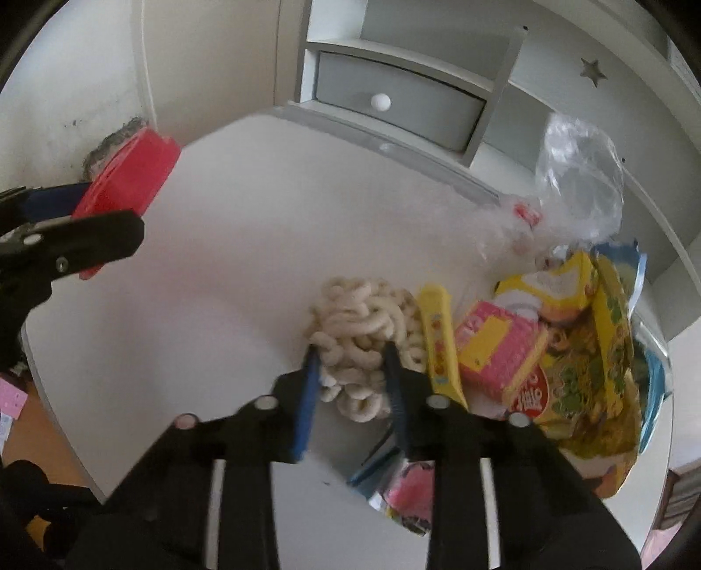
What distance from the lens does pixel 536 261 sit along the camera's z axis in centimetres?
16.4

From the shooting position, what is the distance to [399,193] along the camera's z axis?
0.23m

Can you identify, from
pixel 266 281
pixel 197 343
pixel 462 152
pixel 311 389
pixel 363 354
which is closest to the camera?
pixel 311 389

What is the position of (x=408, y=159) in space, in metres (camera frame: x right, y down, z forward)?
(0.062, -0.143, 0.274)

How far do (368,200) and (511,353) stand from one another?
0.540 ft

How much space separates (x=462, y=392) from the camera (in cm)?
12.3

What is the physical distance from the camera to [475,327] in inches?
5.33

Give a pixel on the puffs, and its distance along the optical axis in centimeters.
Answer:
(364, 333), 11.9 centimeters

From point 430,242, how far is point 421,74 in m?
0.22

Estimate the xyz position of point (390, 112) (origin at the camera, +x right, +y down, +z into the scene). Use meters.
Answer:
(0.050, -0.234, 0.302)

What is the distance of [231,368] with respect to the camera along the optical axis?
0.13 m

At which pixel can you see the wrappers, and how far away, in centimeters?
[570,351], 12.7 centimeters

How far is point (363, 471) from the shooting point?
0.352ft

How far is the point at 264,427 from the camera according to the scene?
0.231 ft

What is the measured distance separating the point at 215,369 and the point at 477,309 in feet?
0.50

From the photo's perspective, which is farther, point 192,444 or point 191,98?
point 191,98

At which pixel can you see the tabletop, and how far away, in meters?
(219, 285), 0.157 meters

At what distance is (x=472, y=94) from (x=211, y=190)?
0.972ft

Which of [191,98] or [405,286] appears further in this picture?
[191,98]

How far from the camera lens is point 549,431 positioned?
10.9 cm
